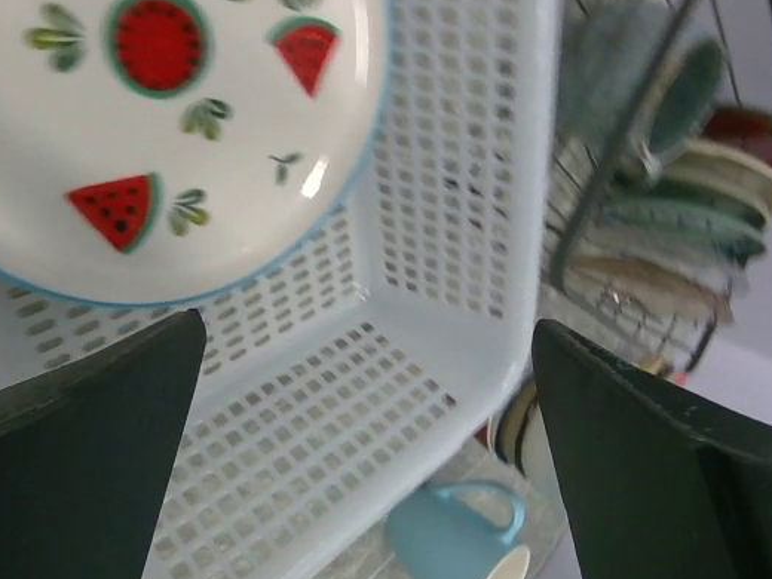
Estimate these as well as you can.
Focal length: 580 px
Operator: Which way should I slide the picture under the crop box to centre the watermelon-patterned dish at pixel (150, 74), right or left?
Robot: right
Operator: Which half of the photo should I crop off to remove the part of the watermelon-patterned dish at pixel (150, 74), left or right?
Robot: left
